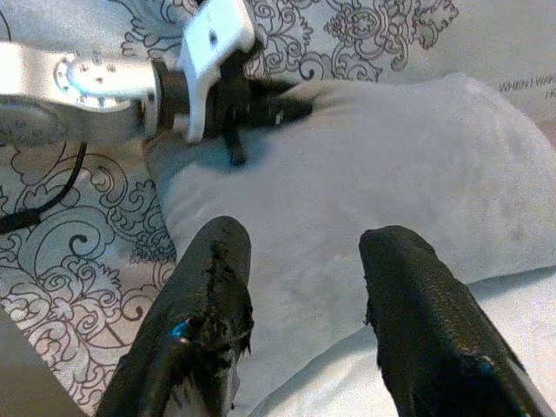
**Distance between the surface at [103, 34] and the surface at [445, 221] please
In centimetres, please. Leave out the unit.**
31.6

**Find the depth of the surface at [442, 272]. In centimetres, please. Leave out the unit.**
7.3

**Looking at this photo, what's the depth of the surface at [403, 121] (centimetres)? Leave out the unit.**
30.9

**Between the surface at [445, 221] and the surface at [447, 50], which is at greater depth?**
surface at [447, 50]

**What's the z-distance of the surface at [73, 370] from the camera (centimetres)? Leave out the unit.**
29.3

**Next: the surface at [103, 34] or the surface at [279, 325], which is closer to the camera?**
surface at [279, 325]

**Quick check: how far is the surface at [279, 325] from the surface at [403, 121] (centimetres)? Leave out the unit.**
20.0

